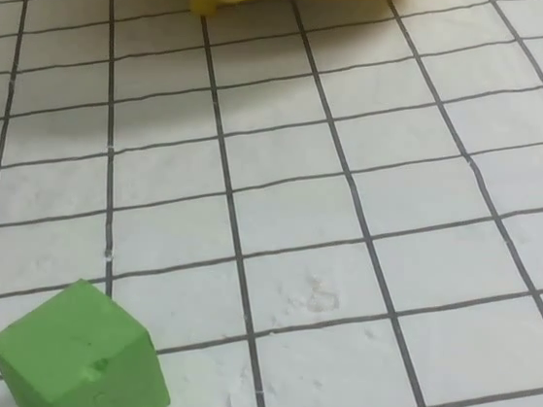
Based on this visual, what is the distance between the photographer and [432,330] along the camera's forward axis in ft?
0.87

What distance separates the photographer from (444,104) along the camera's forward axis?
356mm

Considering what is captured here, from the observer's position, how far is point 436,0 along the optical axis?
420mm

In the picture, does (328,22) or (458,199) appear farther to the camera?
(328,22)

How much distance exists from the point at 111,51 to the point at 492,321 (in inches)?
8.99

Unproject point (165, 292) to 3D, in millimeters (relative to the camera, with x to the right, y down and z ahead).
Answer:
(-35, 30, 289)

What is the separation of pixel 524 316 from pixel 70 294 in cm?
13.5

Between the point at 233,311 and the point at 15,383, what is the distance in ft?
0.24

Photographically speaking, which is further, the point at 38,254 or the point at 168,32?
the point at 168,32

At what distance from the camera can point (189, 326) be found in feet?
0.90

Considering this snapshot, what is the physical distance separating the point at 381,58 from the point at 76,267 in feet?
0.54

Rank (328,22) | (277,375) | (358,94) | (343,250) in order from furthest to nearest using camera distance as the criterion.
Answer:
(328,22) → (358,94) → (343,250) → (277,375)

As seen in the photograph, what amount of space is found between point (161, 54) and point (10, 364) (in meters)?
0.21

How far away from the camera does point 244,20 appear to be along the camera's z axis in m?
0.42

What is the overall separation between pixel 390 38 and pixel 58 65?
151mm

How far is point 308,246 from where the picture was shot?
11.80 inches

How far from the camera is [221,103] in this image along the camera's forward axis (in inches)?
14.60

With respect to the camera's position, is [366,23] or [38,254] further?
[366,23]

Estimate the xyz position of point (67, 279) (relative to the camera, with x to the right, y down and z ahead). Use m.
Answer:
(-0.070, 0.026, 0.298)

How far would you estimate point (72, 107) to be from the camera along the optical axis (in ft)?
1.24

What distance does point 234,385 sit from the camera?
25.6 cm

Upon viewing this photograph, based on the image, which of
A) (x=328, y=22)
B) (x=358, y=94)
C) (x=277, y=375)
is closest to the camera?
(x=277, y=375)

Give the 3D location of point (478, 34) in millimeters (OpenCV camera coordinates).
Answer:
(90, -73, 393)
